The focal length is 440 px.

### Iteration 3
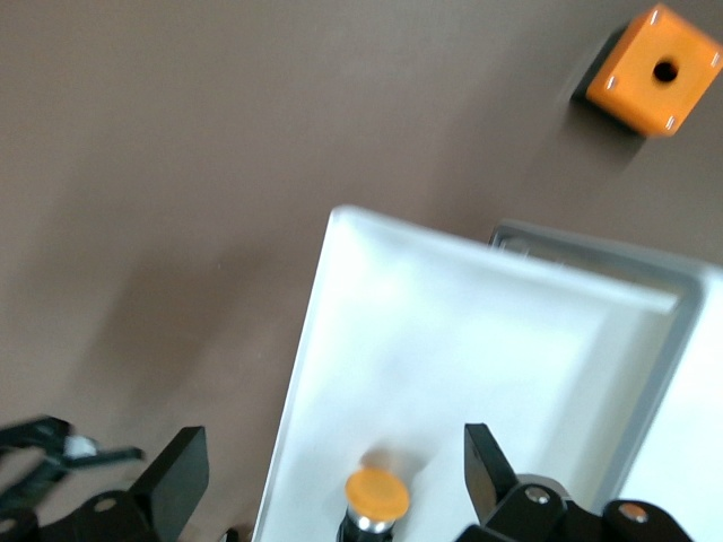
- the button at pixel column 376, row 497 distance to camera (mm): 257
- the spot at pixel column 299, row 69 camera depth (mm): 423

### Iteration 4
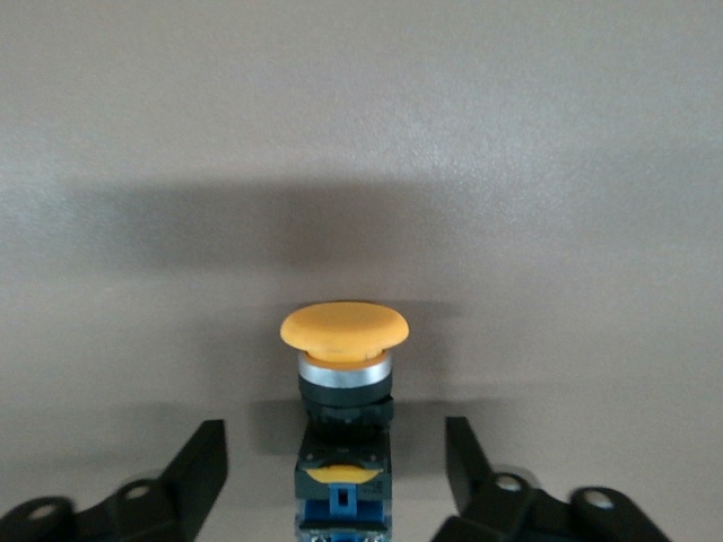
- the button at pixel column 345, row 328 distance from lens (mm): 129
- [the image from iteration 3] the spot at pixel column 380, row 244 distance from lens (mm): 241
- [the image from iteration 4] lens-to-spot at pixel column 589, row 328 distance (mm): 150
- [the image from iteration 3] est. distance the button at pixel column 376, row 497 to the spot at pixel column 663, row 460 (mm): 160
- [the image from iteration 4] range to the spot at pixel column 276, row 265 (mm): 147
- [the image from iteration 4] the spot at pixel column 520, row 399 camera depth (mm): 155
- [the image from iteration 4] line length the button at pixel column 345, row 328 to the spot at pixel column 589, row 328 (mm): 86
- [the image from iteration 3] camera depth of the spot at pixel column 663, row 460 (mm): 235
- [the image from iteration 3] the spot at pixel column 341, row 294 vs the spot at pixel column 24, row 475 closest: spot at pixel column 341, row 294
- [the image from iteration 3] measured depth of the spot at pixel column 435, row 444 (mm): 267
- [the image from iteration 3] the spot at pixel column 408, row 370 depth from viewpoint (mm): 256
